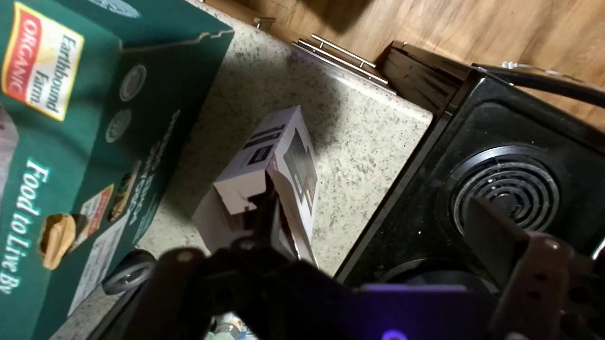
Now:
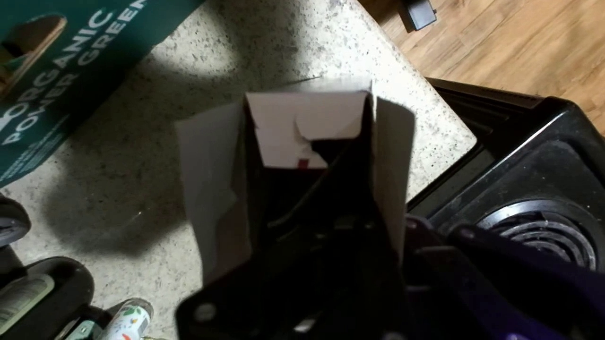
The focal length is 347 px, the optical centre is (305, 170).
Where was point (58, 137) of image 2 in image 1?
[155, 205]
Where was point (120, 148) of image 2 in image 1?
[192, 199]
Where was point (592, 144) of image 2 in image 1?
[512, 98]
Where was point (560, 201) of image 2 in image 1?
[507, 145]
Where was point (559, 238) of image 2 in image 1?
[515, 173]
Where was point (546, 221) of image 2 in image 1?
[498, 164]
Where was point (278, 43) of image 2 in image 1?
[263, 101]
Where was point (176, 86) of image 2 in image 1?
[211, 150]
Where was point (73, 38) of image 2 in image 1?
[146, 164]
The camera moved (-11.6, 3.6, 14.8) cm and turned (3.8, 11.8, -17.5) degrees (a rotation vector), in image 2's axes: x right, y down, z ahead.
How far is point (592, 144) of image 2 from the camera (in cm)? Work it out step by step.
In image 1: (512, 98)
Lens distortion: small
Without the rotation = (512, 98) rotated by (-3.8, -11.8, 17.5) degrees = (432, 176)
Disparity in x = 432 - 592 = -160 px
Pixels from centre = 432 - 305 = 127 px
Depth = (focal length · move right - pixels from centre · move ahead) / disparity = (347 · (-11.6) - 127 · 14.8) / (-160) = (-4025.2 - 1879.6) / (-160) = -5904.8 / (-160) = 36.9 cm
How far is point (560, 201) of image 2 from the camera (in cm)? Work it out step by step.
In image 1: (507, 145)
Lens distortion: small
Without the rotation = (507, 145) rotated by (-3.8, -11.8, 17.5) degrees = (417, 215)
Disparity in x = 417 - 560 = -143 px
Pixels from centre = 417 - 305 = 112 px
Depth = (focal length · move right - pixels from centre · move ahead) / disparity = (347 · (-11.6) - 112 · 14.8) / (-143) = (-4025.2 - 1657.6) / (-143) = -5682.8 / (-143) = 39.7 cm
